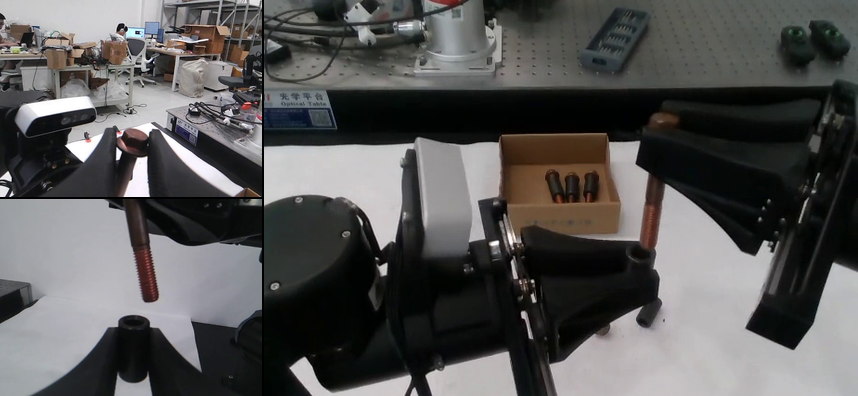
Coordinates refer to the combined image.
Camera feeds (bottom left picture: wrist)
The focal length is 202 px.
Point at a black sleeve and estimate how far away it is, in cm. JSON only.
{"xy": [133, 352], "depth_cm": 10.4}
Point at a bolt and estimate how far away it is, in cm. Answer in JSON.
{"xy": [144, 264], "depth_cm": 10.7}
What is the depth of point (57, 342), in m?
0.542
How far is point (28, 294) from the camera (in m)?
0.785
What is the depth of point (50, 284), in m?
0.771
